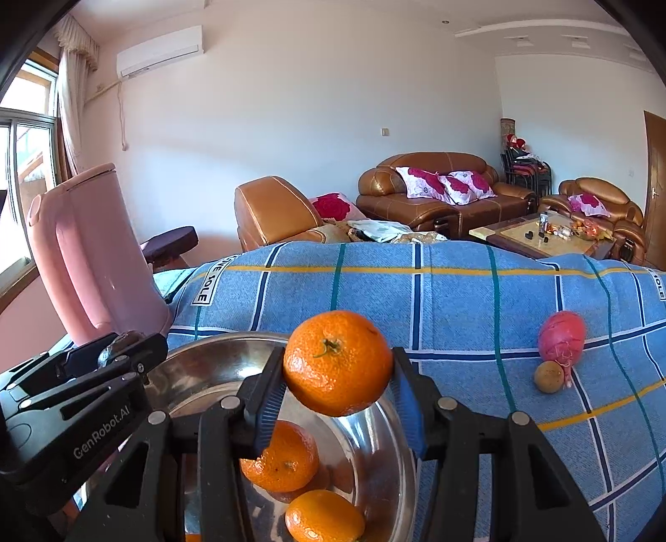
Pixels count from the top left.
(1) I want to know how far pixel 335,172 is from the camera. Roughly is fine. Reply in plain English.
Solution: Maybe 2.4 m.
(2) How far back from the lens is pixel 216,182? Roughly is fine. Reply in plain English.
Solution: Roughly 2.0 m from the viewpoint.
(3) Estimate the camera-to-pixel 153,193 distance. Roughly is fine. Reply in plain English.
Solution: 1.8 m, roughly.
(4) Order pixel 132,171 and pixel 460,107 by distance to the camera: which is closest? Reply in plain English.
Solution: Pixel 132,171.
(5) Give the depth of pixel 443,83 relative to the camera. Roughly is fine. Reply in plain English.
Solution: It's 2.5 m away.
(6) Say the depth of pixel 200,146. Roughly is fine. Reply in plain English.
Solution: It's about 1.8 m away.
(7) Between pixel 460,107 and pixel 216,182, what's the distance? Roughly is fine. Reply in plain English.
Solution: Somewhere around 3.2 m.
